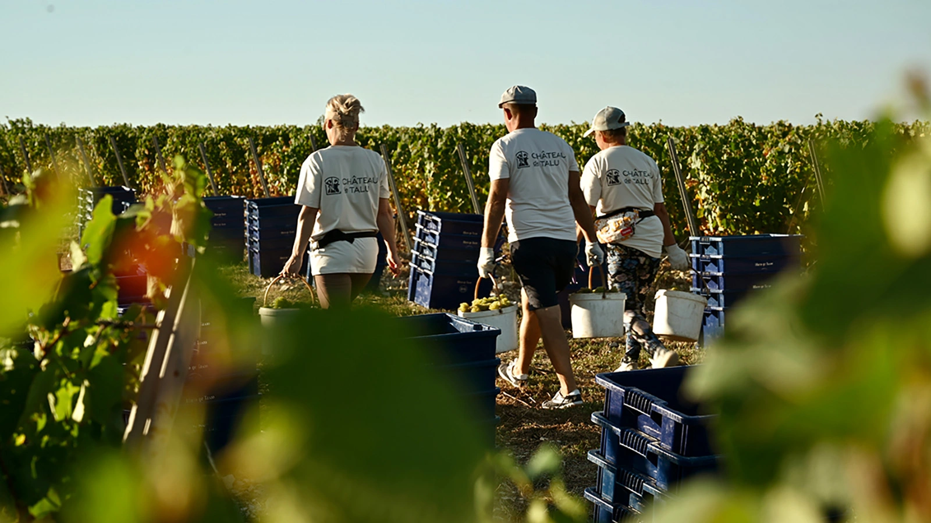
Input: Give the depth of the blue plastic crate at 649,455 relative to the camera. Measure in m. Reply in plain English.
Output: Around 4.47 meters.
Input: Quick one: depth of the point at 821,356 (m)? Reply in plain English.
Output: The camera is 2.37 meters from the point at 821,356.
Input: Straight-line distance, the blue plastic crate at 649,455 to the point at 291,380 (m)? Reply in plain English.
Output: My estimate is 2.34 meters.
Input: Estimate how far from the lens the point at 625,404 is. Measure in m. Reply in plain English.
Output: Depth: 4.58 meters.
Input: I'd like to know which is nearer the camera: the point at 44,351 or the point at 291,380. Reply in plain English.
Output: It looks like the point at 291,380 is nearer.
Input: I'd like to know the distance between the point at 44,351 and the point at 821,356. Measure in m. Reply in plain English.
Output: They're about 1.71 meters apart.
